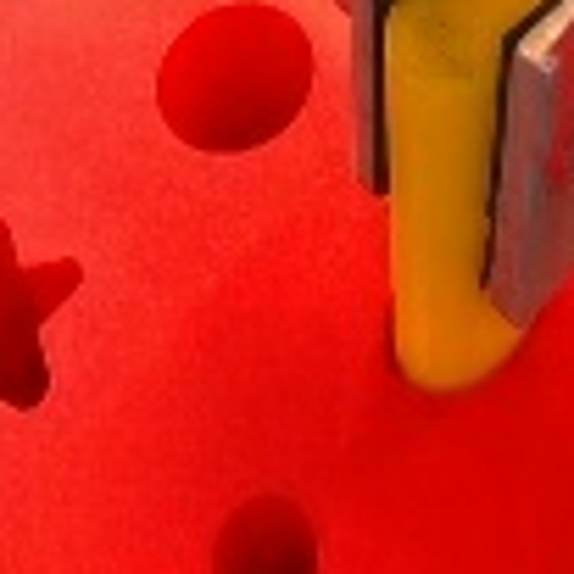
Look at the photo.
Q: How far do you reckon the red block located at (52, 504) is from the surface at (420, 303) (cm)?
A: approx 7.0 centimetres
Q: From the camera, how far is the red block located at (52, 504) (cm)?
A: Around 15.8 centimetres.
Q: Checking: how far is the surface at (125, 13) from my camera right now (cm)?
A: The surface at (125, 13) sits about 21.5 centimetres away.
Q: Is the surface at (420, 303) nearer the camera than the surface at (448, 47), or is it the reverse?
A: Pretty sure it's the surface at (448, 47).
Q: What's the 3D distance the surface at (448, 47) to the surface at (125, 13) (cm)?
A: approx 11.2 centimetres
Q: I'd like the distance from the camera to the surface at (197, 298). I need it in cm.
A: The surface at (197, 298) sits about 17.4 centimetres away.
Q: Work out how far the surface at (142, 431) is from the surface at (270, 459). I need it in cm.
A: It's about 2.4 centimetres.
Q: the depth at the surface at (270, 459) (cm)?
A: I'd say 15.5 centimetres.
